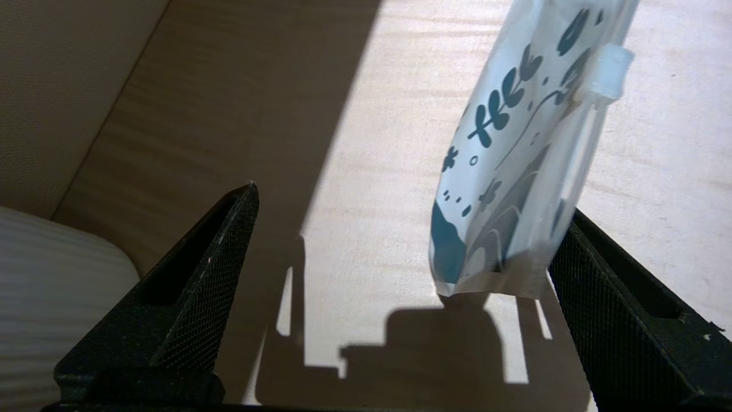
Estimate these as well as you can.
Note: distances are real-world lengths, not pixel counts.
Question: Calculate the distance from the spot at pixel [229, 72] to the spot at pixel [530, 363].
Answer: About 222 mm

Question: Tell me by how much the spot at pixel [206, 102] is farther from the camera than the spot at pixel [530, 363].
Answer: About 71 mm

Question: Length of the straight line joining the spot at pixel [558, 374] and the spot at pixel [475, 311]?
Answer: About 39 mm

Question: what is distance of the spot at pixel [180, 159] to the camera
Answer: About 208 mm

Question: What depth would a depth sensor at the camera report for the spot at pixel [475, 311]?
Answer: About 157 mm

Question: For this image, is the camera closer to the spot at pixel [229, 72] or not, when compared with the spot at pixel [558, 374]?
Answer: No

Question: what is distance of the spot at pixel [685, 159] to the camera
Answer: About 164 mm

